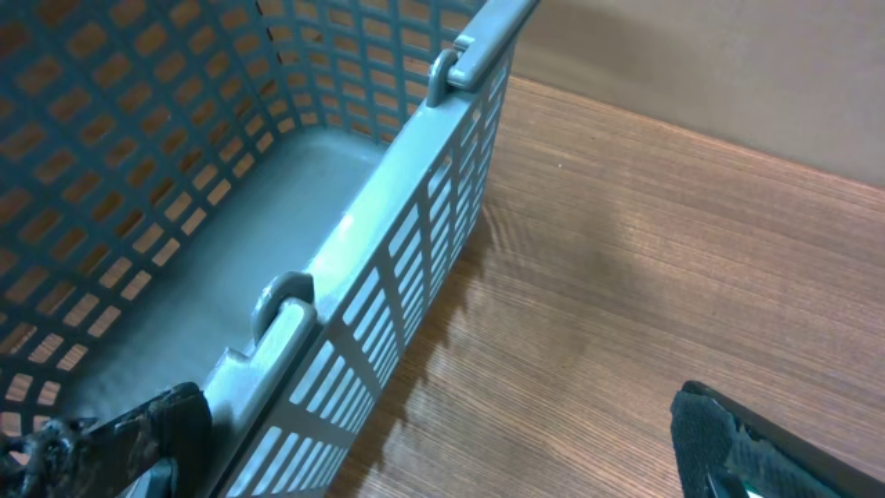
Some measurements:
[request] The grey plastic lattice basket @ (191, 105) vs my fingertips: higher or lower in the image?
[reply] higher
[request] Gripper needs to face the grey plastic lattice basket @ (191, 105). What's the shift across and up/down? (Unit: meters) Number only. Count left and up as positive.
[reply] (0.209, 0.017)
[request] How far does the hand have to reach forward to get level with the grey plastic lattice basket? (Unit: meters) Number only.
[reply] 0.311
